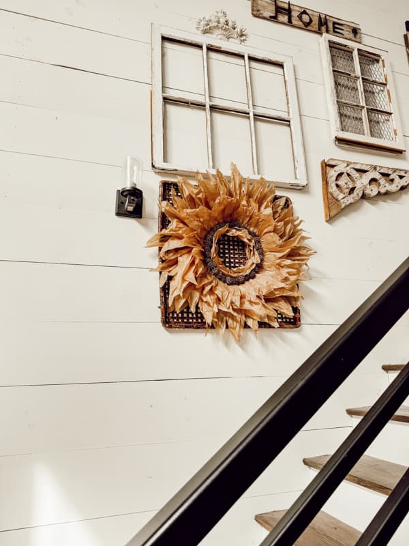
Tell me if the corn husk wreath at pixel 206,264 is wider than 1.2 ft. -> yes
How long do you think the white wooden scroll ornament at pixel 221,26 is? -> 0.7 ft
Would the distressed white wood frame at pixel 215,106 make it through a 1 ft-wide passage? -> no
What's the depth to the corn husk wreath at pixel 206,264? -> 6.9 ft
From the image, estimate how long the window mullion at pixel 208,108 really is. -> 1.7 ft
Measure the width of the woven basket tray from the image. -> 2.0 ft
